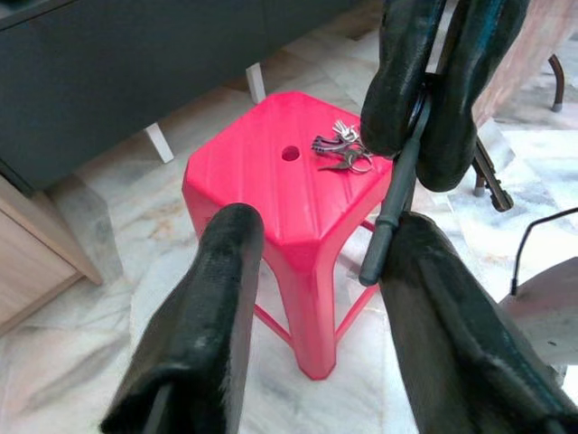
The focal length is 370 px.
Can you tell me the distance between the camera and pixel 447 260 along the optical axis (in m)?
0.075

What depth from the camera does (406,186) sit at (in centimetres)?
9.8

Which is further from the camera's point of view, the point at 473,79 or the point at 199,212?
the point at 199,212

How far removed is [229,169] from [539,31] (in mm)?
748

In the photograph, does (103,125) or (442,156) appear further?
(103,125)

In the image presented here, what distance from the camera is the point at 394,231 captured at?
3.88 inches

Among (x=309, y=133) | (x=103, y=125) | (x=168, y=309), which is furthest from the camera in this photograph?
(x=103, y=125)

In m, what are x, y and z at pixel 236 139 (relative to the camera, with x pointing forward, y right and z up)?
(0.592, -0.088, 0.120)

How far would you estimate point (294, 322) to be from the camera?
0.610 m

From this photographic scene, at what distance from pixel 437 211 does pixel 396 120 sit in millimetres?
974

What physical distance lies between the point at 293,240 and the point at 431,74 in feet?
1.196

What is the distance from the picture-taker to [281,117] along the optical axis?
596 mm

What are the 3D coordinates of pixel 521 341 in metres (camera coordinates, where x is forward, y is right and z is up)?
(0.061, 0.039, -0.022)

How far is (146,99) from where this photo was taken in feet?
2.990

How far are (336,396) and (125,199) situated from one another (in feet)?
2.845

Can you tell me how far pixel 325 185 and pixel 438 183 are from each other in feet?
1.309

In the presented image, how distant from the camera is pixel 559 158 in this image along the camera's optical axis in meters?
1.065

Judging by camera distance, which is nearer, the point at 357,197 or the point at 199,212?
the point at 357,197

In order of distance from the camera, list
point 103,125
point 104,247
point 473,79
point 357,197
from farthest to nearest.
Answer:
point 104,247 → point 103,125 → point 357,197 → point 473,79

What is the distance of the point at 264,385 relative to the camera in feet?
2.555

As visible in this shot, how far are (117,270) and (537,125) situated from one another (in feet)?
4.437

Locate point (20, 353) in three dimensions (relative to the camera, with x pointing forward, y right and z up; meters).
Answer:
(0.857, -0.639, -0.331)

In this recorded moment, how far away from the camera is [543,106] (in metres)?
1.200
